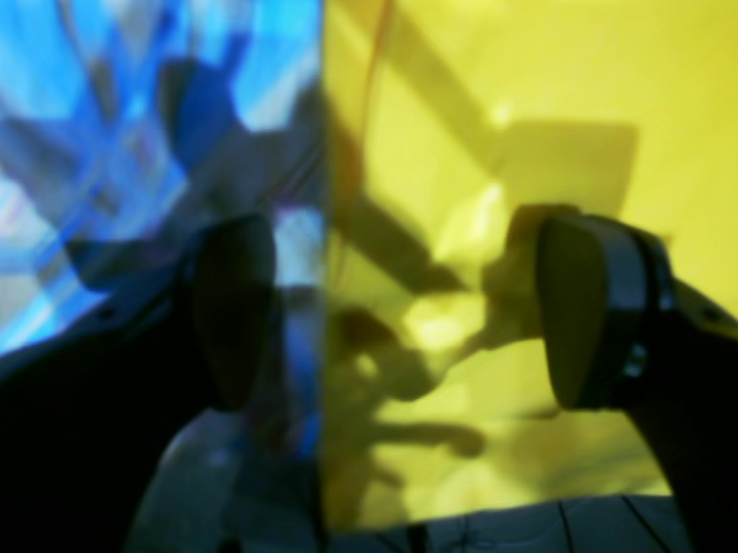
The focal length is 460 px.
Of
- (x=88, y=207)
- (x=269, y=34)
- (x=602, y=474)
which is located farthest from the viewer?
(x=602, y=474)

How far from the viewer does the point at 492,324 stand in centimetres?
14.0

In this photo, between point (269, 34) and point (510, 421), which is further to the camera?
point (510, 421)

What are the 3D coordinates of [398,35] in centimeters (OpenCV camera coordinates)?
(0.7, -5.6, 10.6)

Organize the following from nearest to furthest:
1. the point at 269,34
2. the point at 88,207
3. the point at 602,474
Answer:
the point at 269,34 < the point at 88,207 < the point at 602,474

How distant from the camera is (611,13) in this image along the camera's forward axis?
10.0 cm

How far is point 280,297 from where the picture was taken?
139 mm

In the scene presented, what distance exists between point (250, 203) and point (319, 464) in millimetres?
96

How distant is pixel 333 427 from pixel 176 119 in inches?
4.15

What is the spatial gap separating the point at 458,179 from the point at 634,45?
5.3cm

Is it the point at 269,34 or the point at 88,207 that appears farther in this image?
the point at 88,207

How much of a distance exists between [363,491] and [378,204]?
111 millimetres

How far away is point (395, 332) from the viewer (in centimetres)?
14.2

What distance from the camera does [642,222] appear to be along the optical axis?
0.403 ft

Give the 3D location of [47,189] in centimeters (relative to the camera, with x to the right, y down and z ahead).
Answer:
(-8.3, -2.3, 13.0)

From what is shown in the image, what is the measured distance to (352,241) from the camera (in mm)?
130

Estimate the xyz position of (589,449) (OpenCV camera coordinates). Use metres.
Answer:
(0.081, 0.064, 0.159)

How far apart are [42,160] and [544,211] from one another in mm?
132

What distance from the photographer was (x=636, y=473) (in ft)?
0.534

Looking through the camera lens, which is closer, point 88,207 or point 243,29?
point 243,29

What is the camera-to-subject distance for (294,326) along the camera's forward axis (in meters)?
0.143

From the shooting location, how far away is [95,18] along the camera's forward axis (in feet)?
0.364
